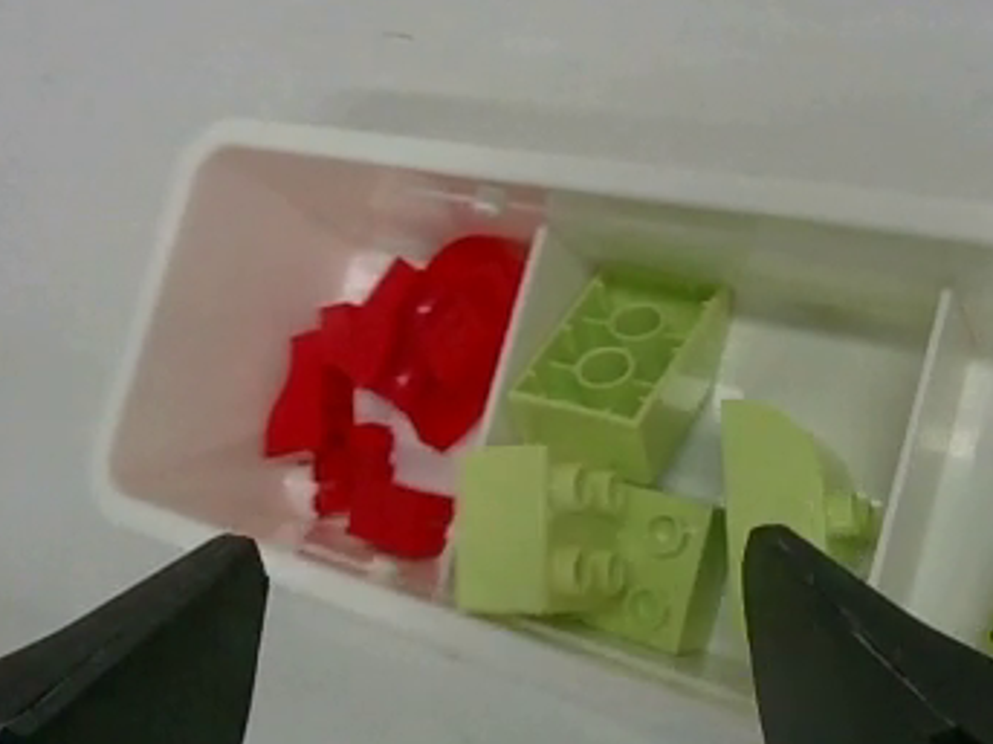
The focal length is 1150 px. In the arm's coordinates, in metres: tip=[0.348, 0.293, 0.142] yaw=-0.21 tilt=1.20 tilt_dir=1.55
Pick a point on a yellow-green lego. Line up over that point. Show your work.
Yellow-green lego: pixel (783, 479)
Where the gripper would land: (764, 624)
Offset right in the image ~ 0.016 m
Offset up in the image ~ 0.024 m
Image right, in the arm's axes = (cos(yaw), sin(yaw)) = (cos(-0.21), sin(-0.21)) = (0.978, -0.208)
Image up, in the arm's axes = (-sin(yaw), cos(yaw)) = (0.208, 0.978)
Move = offset right * image right + offset up * image up = 0.016 * (0.978, -0.208) + 0.024 * (0.208, 0.978) = (0.021, 0.020) m
New position = tip + move = (0.348, 0.293) + (0.021, 0.020) = (0.369, 0.313) m
Length of the move = sqrt(0.021**2 + 0.020**2) = 0.029 m
Lined up to begin with (within 0.02 m)? 0.029 >= 0.02, so no
